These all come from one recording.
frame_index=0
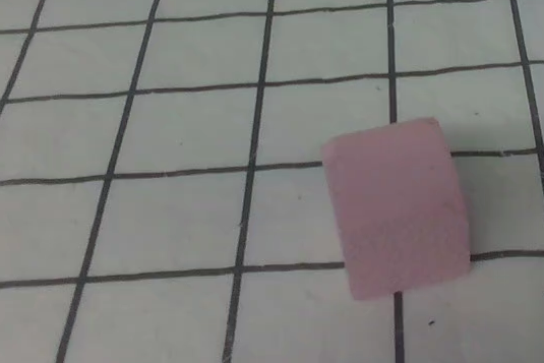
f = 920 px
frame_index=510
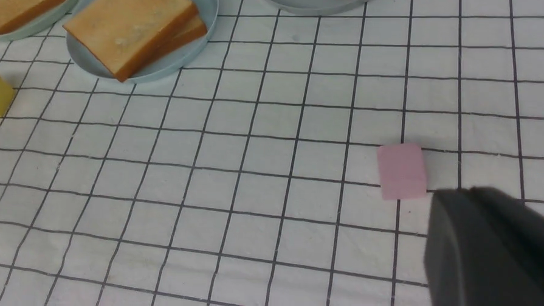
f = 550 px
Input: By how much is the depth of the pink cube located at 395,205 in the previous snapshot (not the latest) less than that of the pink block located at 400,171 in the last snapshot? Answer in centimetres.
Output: 19.8
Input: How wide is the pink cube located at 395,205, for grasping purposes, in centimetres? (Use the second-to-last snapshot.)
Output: 3.5
